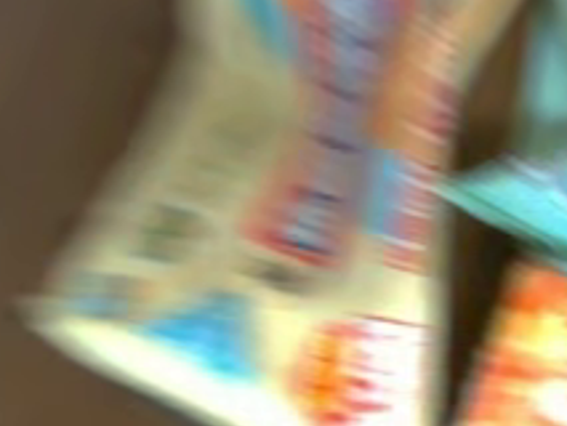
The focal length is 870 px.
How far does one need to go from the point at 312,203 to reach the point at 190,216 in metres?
0.040

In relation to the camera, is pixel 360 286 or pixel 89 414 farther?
pixel 89 414

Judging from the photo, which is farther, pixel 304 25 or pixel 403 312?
pixel 304 25

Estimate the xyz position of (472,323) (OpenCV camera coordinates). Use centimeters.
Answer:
(5.9, 3.5, 26.6)

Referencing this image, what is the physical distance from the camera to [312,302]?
23.5 cm

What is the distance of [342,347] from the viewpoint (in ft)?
0.753

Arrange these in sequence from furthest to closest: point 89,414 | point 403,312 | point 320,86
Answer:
point 89,414
point 320,86
point 403,312

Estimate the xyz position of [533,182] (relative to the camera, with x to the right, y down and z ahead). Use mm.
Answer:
(70, -8, 241)

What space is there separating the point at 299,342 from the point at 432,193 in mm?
54

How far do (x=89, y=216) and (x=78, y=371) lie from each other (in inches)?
2.21

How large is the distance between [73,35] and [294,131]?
0.389 feet

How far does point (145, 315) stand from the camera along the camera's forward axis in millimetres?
247

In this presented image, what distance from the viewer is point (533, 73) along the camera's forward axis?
0.279 meters

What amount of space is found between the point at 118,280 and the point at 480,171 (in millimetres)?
119

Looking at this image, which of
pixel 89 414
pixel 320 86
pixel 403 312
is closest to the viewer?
pixel 403 312

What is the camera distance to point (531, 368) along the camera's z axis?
226 mm

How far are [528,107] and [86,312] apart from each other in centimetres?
15.1

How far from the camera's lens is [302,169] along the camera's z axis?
0.255 meters

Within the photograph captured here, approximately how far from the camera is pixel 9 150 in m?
0.333

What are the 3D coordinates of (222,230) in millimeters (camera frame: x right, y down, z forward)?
(-18, 5, 256)

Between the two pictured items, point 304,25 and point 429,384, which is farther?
point 304,25

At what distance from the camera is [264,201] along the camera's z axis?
0.842 feet

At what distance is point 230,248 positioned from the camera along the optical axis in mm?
252
